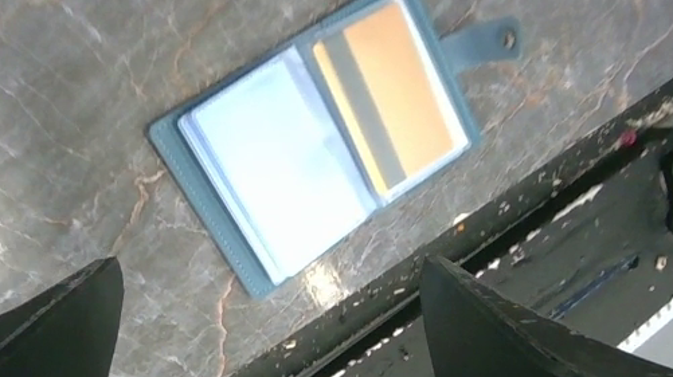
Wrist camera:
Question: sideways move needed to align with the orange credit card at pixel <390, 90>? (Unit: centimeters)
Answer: Estimate: 6.1 centimeters to the right.

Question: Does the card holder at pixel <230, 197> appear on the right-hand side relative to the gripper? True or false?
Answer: false

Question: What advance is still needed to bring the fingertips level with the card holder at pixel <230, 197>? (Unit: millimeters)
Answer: Looks like 95 millimeters.

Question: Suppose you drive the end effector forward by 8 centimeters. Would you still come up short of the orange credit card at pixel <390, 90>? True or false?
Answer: true

